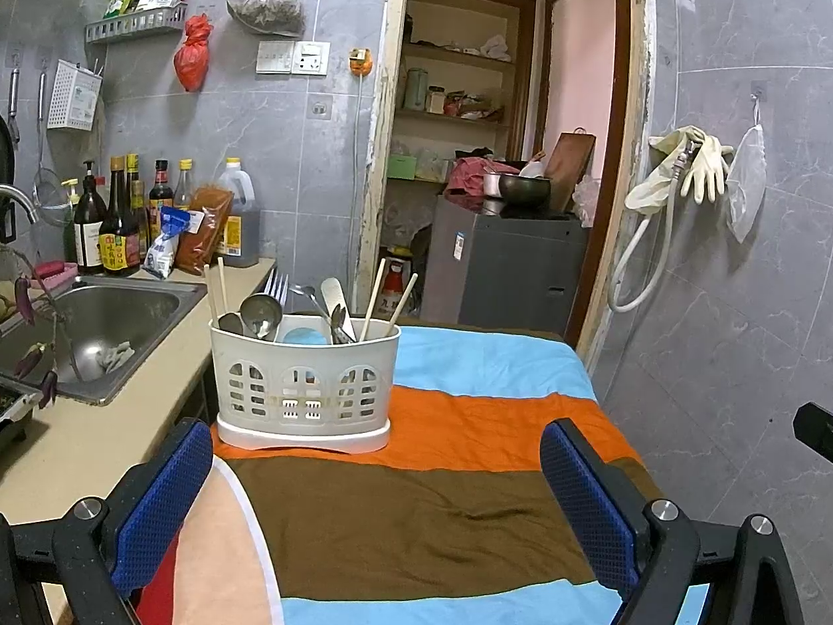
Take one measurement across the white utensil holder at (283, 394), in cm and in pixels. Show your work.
Physical span ≈ 17.6 cm
Opposite edges: (218, 390), (391, 385)
Apparent span = √((391 - 218)² + (390 - 385)²) = 173 px
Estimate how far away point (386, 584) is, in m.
0.264
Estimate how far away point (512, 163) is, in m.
1.949
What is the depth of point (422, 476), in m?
0.384
